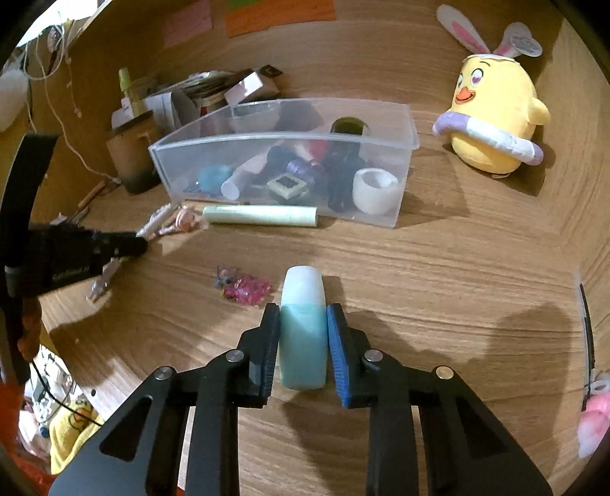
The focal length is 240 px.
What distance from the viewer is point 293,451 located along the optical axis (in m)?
0.08

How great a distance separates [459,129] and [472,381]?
255mm

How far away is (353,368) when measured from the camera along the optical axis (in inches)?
2.85

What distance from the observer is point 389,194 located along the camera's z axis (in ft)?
0.53

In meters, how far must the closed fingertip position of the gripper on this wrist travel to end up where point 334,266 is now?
0.05

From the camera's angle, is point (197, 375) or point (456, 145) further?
point (456, 145)

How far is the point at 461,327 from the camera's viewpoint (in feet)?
0.38

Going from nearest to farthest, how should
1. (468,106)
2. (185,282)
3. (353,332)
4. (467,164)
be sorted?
(353,332), (185,282), (468,106), (467,164)

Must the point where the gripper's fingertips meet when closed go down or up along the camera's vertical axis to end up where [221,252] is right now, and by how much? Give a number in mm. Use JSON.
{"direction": "up", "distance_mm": 38}

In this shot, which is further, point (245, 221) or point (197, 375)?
point (245, 221)

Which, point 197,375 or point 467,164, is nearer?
point 197,375

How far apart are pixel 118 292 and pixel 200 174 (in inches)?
5.49

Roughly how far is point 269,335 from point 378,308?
2.86 inches

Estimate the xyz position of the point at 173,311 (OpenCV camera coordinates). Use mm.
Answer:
(-91, 41, 147)

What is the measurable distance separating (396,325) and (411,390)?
6.5 centimetres

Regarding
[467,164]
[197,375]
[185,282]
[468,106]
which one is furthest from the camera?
[467,164]

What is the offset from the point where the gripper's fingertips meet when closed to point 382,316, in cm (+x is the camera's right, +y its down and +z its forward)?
(4.7, 0.1, 0.1)

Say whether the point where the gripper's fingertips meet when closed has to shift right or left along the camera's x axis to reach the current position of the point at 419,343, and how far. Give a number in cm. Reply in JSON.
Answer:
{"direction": "right", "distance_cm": 6.6}

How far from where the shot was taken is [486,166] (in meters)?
0.21

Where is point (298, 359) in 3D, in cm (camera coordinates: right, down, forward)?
(-0.1, 5.0, 10.4)

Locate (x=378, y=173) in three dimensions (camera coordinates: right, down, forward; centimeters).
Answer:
(5.4, -5.5, 15.1)

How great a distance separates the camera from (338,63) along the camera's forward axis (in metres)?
0.30

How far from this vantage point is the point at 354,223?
190 millimetres

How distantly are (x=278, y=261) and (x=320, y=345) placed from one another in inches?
3.10

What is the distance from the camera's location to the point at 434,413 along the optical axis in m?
0.05

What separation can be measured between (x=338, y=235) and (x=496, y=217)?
0.17m

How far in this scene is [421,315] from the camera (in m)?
0.13
